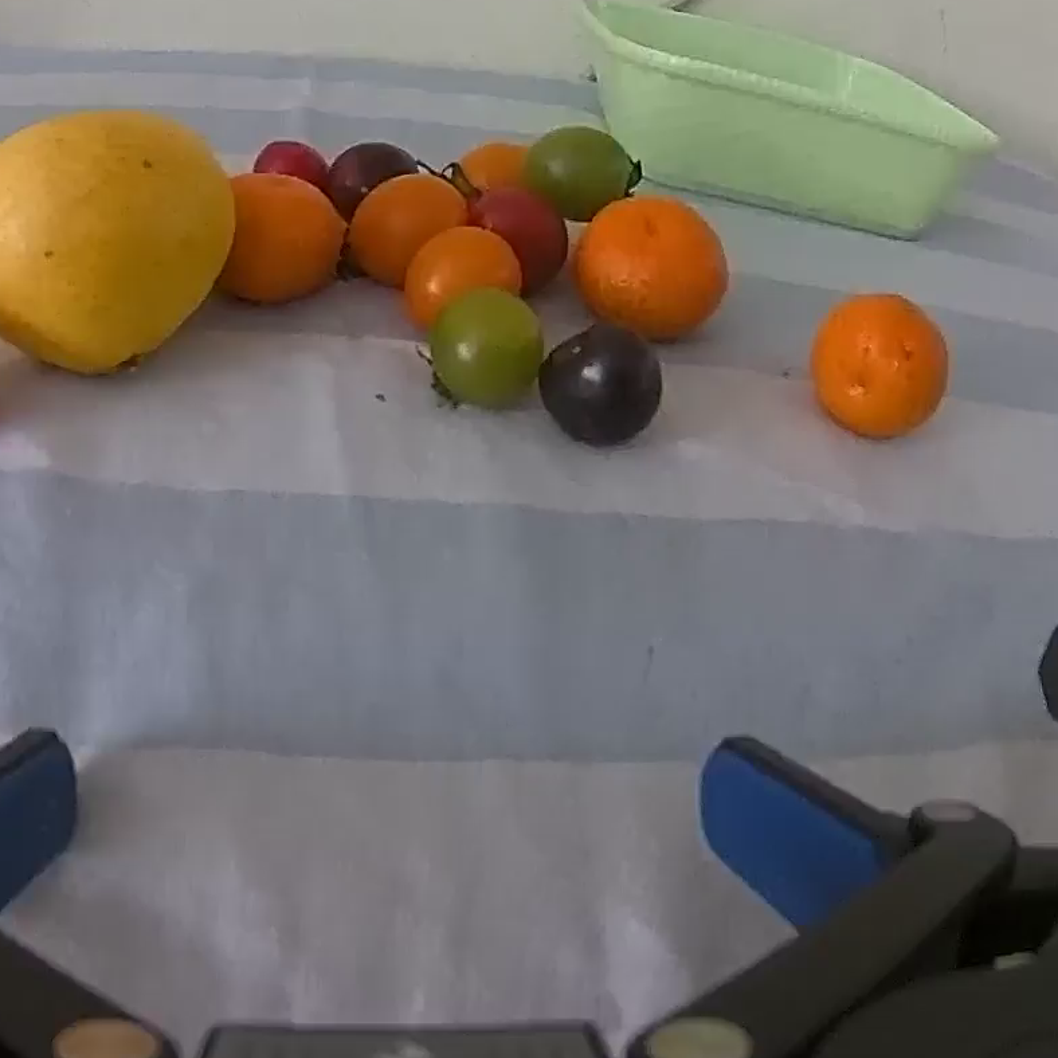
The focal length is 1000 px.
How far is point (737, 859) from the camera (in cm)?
12.8
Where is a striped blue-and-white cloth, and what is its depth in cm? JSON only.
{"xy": [388, 674], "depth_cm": 17.4}
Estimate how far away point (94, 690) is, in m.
0.164
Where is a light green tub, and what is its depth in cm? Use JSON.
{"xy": [731, 110], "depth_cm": 33.7}
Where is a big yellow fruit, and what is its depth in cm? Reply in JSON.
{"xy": [90, 226], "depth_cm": 19.5}
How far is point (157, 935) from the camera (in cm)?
13.4
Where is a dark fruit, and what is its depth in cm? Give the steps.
Position in the image: (596, 377)
Edge pixels: (551, 415), (656, 357)
Apparent span = sqrt((656 - 551)**2 + (415 - 357)**2) = 120 px
True span ~ 2.7 cm
Depth = focal length * true span / apparent span = 1000 * 2.7 / 120 = 22.5 cm
